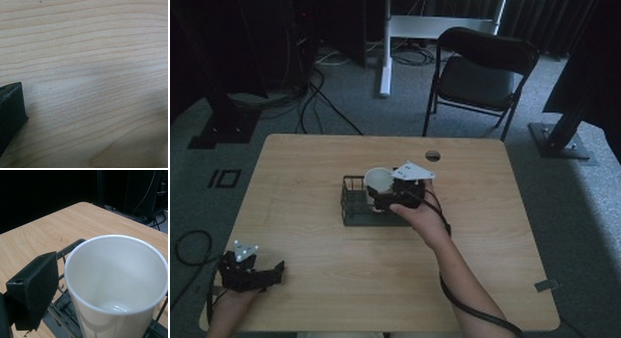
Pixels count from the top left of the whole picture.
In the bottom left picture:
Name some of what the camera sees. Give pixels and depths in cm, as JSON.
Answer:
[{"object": "empty cup", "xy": [119, 254], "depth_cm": 12.7}]

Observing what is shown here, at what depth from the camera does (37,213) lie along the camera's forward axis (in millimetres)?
1175

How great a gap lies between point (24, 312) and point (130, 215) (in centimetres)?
151.9

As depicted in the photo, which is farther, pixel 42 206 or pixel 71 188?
pixel 71 188

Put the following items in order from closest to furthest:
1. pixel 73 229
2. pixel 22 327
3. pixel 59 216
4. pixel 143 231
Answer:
pixel 22 327
pixel 143 231
pixel 73 229
pixel 59 216

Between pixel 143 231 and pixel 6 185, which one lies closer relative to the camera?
pixel 143 231

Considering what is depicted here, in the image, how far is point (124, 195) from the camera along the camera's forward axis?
1356mm

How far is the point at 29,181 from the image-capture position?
40.96 inches

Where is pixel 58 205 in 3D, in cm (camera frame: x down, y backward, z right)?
(-38.7, -126.0, -20.1)

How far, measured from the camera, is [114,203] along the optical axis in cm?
146.6

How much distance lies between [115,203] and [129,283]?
1442 mm

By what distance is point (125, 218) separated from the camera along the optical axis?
0.448 metres

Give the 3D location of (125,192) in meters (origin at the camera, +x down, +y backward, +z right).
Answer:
(-0.558, -1.330, 0.376)

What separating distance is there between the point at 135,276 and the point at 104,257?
3.2cm

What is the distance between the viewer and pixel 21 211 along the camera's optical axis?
3.581 ft

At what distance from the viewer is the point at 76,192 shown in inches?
51.72

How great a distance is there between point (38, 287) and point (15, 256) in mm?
310

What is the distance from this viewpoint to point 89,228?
421mm
